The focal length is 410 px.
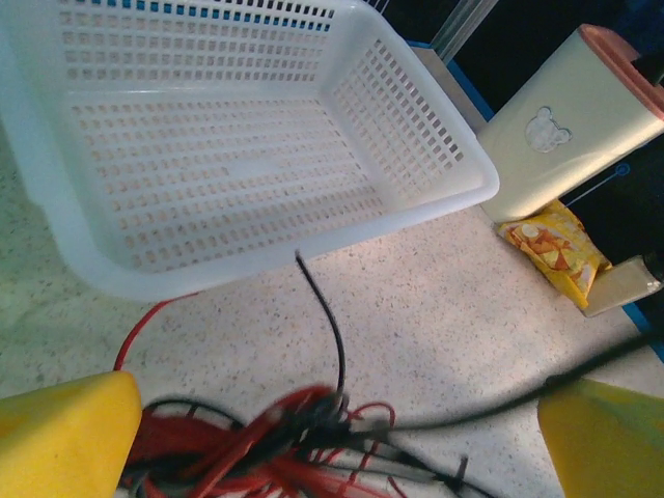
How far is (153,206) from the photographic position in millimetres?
308

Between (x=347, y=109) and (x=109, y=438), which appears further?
(x=347, y=109)

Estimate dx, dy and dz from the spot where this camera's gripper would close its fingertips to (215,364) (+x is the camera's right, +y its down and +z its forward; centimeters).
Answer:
(-8.1, 4.6, 18.4)

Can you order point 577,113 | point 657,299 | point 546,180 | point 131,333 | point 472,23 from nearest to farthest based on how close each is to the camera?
point 131,333 < point 577,113 < point 546,180 < point 657,299 < point 472,23

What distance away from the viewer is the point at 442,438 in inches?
12.88

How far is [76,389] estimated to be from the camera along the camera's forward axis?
81 mm

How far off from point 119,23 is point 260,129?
5.63 inches

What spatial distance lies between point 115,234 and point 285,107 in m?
0.231

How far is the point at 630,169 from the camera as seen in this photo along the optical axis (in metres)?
0.570

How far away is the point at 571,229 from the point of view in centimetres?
50.7

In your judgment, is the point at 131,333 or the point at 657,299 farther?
the point at 657,299

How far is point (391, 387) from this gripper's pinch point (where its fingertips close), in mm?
254

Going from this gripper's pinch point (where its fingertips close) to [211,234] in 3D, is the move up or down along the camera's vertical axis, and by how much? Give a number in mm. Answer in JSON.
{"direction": "up", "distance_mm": 45}

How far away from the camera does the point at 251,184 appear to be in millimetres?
362

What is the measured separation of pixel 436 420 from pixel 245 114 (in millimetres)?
333

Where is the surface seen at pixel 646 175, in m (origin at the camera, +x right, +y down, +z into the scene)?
(0.438, -0.101, 0.556)

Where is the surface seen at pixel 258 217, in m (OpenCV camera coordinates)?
(-0.063, -0.027, 0.348)

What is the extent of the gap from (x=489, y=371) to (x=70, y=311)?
1.157 feet

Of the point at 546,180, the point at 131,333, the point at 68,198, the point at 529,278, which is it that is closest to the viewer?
the point at 68,198

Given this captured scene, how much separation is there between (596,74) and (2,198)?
508 mm

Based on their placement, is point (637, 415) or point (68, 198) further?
point (68, 198)

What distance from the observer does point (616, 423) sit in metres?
0.069

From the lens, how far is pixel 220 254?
0.314m

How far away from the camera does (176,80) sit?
0.373 metres

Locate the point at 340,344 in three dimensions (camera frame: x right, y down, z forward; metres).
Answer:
(0.007, 0.078, 0.326)

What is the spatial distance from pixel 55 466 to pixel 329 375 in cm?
25.4

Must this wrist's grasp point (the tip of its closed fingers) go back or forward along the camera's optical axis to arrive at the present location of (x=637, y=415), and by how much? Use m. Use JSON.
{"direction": "back", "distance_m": 0.023}
